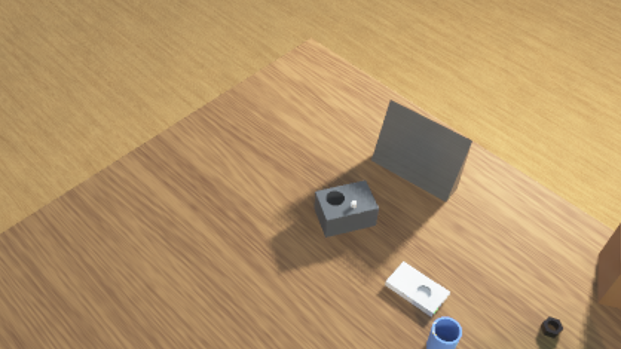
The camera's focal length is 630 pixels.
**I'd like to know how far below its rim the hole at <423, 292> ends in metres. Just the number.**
0.004

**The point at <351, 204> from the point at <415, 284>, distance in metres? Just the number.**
0.122

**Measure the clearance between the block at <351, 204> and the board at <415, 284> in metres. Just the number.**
0.065

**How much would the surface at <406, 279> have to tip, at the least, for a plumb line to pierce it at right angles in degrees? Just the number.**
0

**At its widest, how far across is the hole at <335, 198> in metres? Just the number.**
0.023

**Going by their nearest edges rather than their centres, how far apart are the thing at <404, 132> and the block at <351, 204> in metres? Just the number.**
0.059

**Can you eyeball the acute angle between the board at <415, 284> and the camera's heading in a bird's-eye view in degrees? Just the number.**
52

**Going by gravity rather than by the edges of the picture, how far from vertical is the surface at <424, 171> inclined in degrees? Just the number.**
17

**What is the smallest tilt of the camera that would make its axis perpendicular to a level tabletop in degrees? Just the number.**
41

